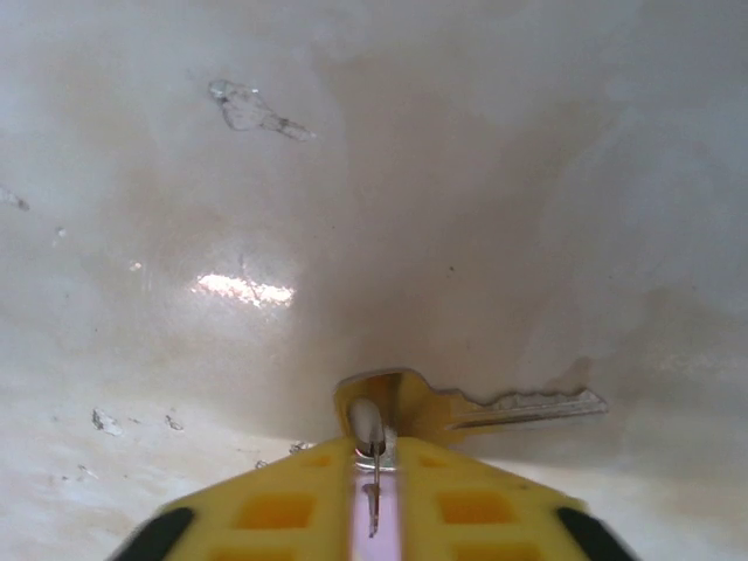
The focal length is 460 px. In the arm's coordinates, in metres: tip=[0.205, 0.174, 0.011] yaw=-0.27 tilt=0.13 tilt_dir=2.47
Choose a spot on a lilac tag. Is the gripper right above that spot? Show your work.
Lilac tag: pixel (381, 534)
Spot straight below the gripper: (378, 449)
Offset right in the image ≈ 0.001 m
Offset up in the image ≈ -0.030 m
Image right, in the arm's axes = (cos(yaw), sin(yaw)) = (cos(-0.27), sin(-0.27)) = (0.964, -0.267)
Image up, in the arm's axes = (-sin(yaw), cos(yaw)) = (0.267, 0.964)
Move = offset right * image right + offset up * image up = 0.001 * (0.964, -0.267) + (-0.030) * (0.267, 0.964) = (-0.007, -0.029) m
New position = tip + move = (0.205, 0.174) + (-0.007, -0.029) = (0.198, 0.145) m
Length of the move = sqrt((-0.007)^2 + (-0.029)^2) = 0.030 m
Lined up (within 0.02 m)? 0.030 >= 0.02, so no
